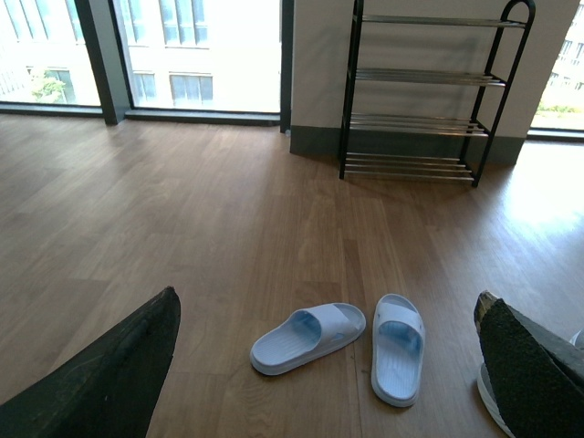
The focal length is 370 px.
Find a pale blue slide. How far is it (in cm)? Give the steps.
Location: (315, 332)
Opposite edges: (250, 359), (360, 311)
Size in pixels = √((360 − 250)² + (359 − 311)²) = 120 px
Real size ≈ 23.7 cm
Distance = focal length × real size ÷ size in pixels = 370 × 23.7 ÷ 120 = 73.1 cm
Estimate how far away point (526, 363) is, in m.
0.079
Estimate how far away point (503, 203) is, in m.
1.173
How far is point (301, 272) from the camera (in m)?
0.861
